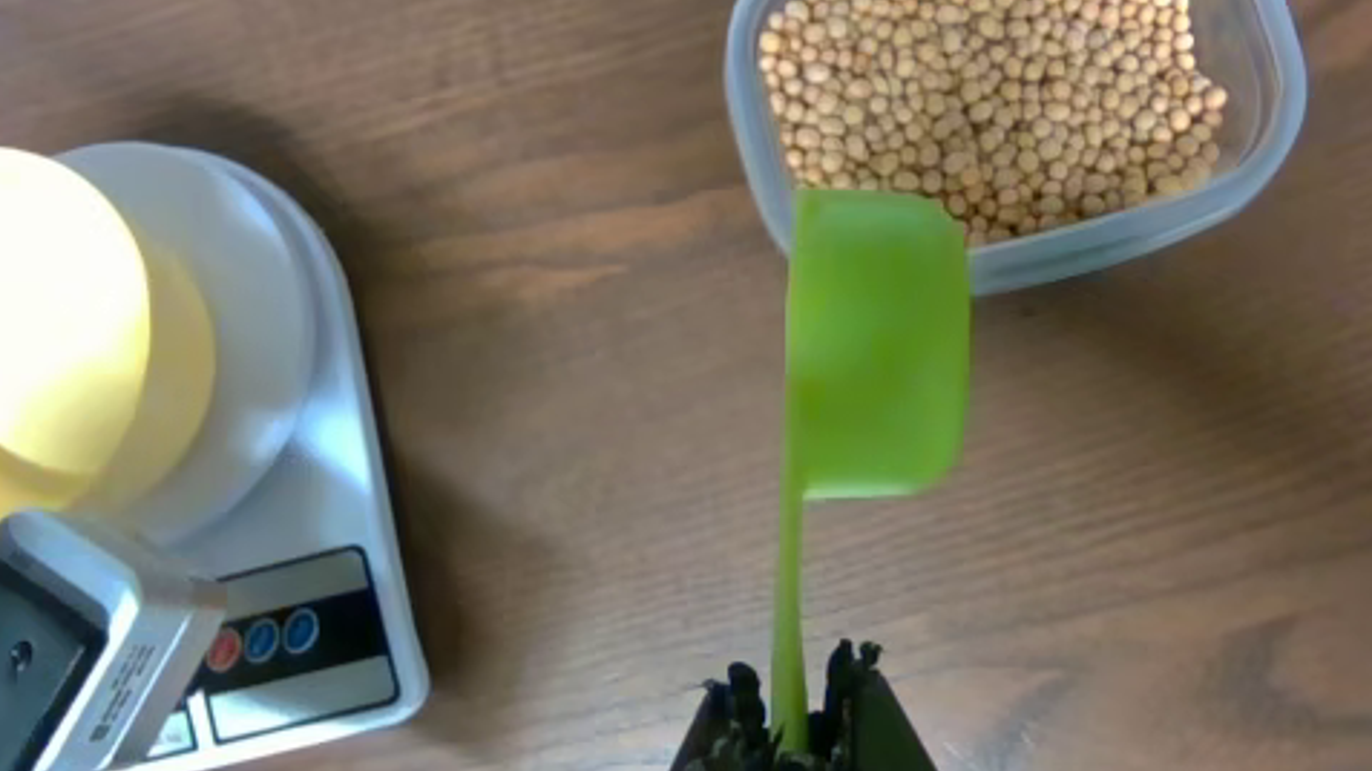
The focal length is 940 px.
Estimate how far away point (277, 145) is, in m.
0.358
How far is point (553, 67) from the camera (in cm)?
35.5
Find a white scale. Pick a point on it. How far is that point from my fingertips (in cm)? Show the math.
Where the fingertips would meet: at (768, 769), depth ≈ 9.5 cm
White scale: at (266, 507), depth ≈ 31.6 cm
Forward = object depth - fingertip depth = 31.6 - 9.5 = 22.1 cm
Right of the fingertips ≈ -17.2 cm
Down from the fingertips ≈ -0.7 cm
Distance = √(forward² + right² + down²) = √(22.1² + (-17.2)² + (-0.7)²) = 28.0 cm
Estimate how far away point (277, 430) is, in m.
0.309
